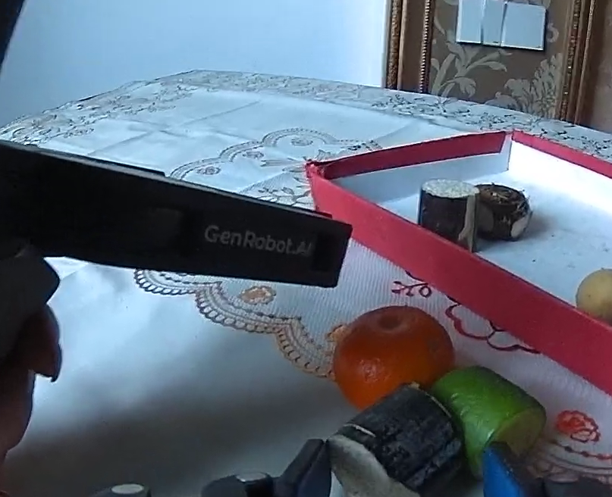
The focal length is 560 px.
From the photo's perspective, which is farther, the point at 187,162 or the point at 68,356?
the point at 187,162

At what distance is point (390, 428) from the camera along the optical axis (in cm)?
14.7

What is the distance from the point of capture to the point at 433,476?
0.475ft

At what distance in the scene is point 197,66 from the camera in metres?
1.05

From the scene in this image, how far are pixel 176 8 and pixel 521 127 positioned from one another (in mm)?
724

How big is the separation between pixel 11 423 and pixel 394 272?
20.7cm

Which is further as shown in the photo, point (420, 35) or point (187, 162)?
point (420, 35)

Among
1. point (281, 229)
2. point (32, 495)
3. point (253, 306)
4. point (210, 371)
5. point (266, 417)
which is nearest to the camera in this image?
point (281, 229)

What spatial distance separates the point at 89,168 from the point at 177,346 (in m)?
0.14

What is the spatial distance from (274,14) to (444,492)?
974 mm

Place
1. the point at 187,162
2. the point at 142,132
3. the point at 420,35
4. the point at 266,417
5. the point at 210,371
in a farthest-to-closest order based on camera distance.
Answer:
the point at 420,35
the point at 142,132
the point at 187,162
the point at 210,371
the point at 266,417

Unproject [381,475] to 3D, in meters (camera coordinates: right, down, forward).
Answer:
(0.019, 0.059, 0.139)

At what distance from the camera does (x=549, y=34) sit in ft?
3.18

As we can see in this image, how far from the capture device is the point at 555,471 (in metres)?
0.17

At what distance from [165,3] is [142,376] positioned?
96.0cm

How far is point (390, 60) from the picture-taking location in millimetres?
967

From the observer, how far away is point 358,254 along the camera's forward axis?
311mm

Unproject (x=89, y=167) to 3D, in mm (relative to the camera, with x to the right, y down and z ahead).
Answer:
(-46, -18, 113)

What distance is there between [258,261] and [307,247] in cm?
1.5

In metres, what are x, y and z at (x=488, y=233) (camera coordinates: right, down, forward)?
(0.107, -0.010, 0.320)

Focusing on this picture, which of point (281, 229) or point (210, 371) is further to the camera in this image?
point (210, 371)

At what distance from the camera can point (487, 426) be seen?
0.508ft

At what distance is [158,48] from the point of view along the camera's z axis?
1039 mm
